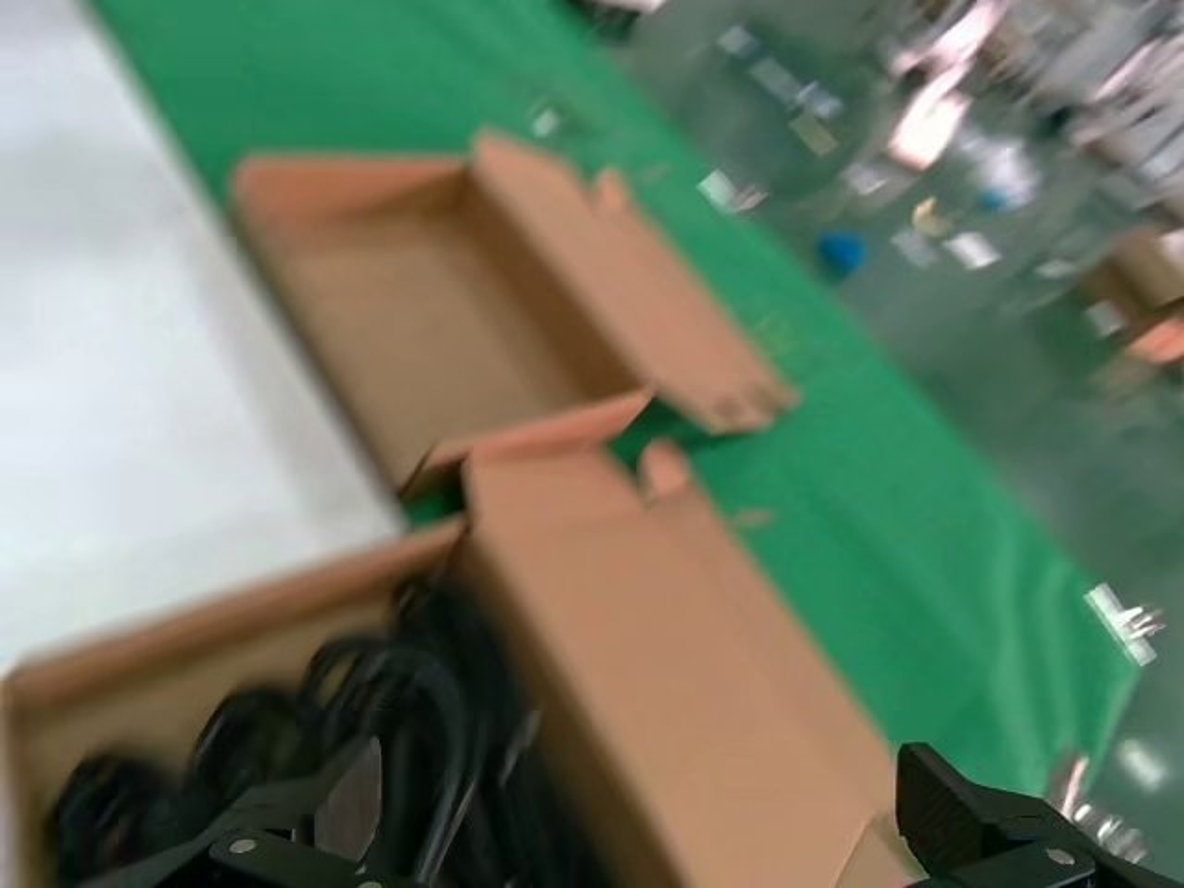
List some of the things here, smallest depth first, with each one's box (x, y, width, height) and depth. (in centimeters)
1. black cable: [50, 577, 557, 311]; 27.0 cm
2. brown cardboard box: [6, 446, 906, 442]; 36.0 cm
3. open cardboard box: [233, 135, 561, 361]; 55.6 cm
4. blue round object: [818, 231, 50, 45]; 259.4 cm
5. brown cardboard box: [1084, 228, 100, 112]; 354.7 cm

